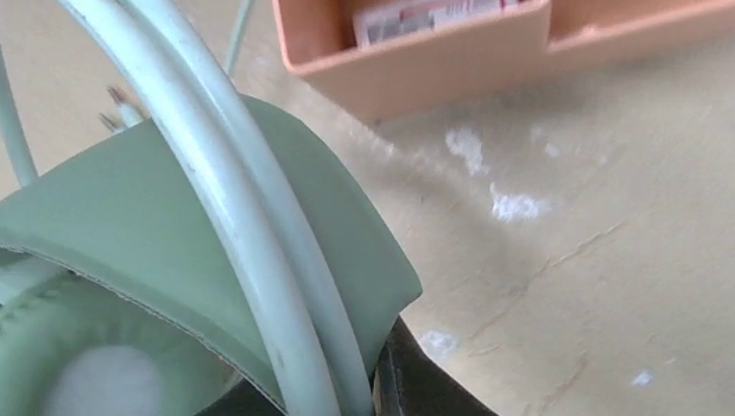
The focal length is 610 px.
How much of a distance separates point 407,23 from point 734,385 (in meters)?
0.199

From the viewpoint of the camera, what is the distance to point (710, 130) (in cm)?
24.6

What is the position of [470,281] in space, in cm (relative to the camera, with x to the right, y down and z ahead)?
(4.5, 3.2, 26.6)

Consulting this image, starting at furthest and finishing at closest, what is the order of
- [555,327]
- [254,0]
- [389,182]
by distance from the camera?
[254,0] → [389,182] → [555,327]

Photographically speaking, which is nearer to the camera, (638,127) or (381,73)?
(381,73)

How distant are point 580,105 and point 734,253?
0.085 metres

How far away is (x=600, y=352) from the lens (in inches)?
9.86

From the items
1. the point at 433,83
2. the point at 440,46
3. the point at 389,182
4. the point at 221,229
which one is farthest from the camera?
the point at 389,182

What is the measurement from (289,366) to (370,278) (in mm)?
36

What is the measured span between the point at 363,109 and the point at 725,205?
15.1cm

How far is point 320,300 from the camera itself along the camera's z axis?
0.081 metres

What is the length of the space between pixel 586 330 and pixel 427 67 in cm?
12.8

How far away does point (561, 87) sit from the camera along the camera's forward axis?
0.859ft

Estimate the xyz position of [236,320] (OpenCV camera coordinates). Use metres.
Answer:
(-0.017, 0.015, 0.079)

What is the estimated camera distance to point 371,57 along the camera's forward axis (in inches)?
7.69

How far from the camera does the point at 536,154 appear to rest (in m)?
0.262

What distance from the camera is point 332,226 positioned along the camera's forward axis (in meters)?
0.105

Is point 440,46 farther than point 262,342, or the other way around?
point 440,46

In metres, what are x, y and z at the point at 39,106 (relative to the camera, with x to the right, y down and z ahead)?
(-0.178, -0.054, 0.329)

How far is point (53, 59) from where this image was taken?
32.8 centimetres

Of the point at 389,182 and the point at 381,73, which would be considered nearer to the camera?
the point at 381,73

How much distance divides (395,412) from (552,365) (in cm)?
19.3

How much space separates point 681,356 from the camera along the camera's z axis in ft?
0.796
